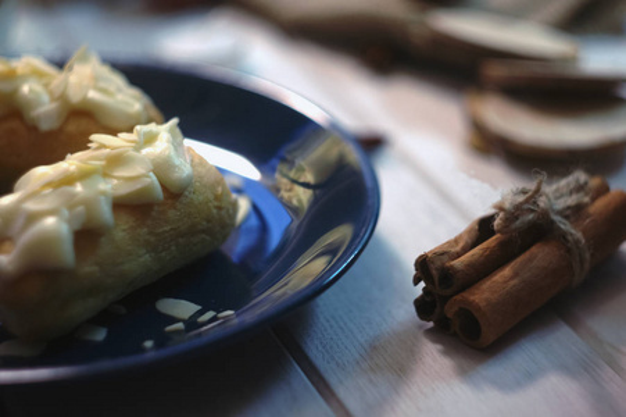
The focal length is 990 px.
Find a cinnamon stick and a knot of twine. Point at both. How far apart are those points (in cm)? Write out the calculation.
Cinnamon stick: pixel (497, 252), depth ≈ 30.9 cm
Knot of twine: pixel (550, 213), depth ≈ 31.6 cm
Offset in the image plane ≈ 2.2 cm
Depth offset = 31.6 - 30.9 = 0.7 cm
Straight-line distance = √(offset in the image plane² + depth offset²) = √(2.2² + 0.7²) = 2.3 cm
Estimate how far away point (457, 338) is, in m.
0.30
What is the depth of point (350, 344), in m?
0.30
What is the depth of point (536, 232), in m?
0.32
